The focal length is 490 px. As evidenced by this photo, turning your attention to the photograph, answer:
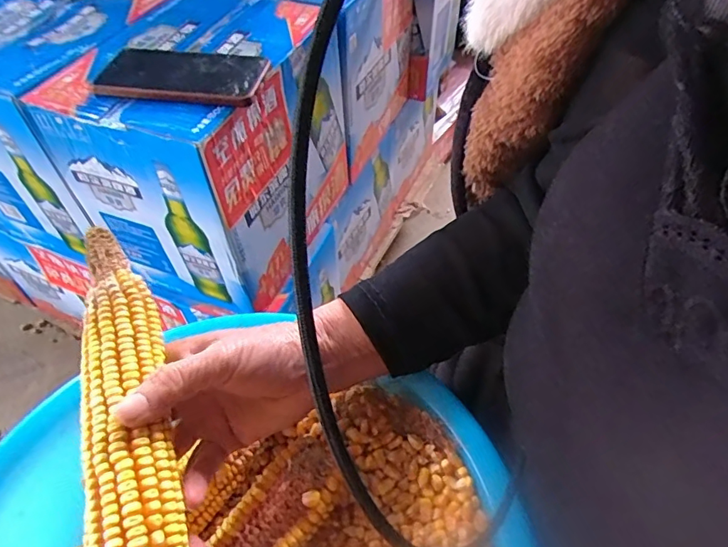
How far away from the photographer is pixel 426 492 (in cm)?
31.7

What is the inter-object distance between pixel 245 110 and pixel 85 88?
0.160 m

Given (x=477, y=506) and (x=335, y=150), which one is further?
(x=335, y=150)

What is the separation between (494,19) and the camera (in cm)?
23.6

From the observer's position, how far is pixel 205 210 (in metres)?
0.485

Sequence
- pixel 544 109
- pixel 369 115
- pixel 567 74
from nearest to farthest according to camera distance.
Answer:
pixel 567 74, pixel 544 109, pixel 369 115

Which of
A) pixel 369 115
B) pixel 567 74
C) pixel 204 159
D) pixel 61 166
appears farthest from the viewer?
pixel 369 115

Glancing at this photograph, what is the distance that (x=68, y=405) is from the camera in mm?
336

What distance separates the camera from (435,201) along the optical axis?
1243mm

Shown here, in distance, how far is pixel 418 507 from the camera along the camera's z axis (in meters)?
0.313

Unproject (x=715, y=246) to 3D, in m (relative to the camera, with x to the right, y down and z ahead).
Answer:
(0.104, -0.008, 0.145)

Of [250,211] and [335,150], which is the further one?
[335,150]

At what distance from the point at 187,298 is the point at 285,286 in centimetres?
12.9

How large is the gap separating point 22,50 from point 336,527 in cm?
57.2

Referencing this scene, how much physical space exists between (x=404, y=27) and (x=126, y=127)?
51.6 centimetres

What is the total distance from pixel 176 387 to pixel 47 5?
0.583m

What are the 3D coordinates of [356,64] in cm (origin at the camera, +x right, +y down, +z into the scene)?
(-1.1, -28.1, 66.1)

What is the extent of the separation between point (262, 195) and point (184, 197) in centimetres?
8.7

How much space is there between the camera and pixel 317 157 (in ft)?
2.088

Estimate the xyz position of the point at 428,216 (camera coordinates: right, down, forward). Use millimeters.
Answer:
(167, -149, 1277)

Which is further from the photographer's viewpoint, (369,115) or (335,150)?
(369,115)

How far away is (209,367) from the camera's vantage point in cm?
27.5

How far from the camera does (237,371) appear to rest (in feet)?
0.924
